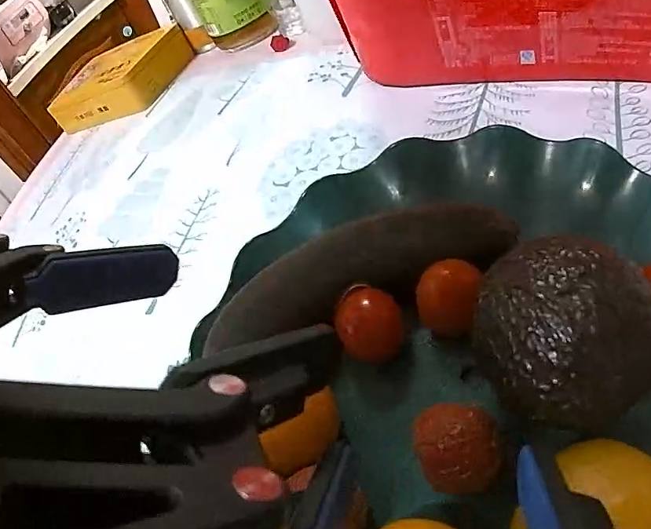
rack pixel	no rack visible
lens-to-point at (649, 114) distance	221 mm
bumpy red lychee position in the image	(457, 449)
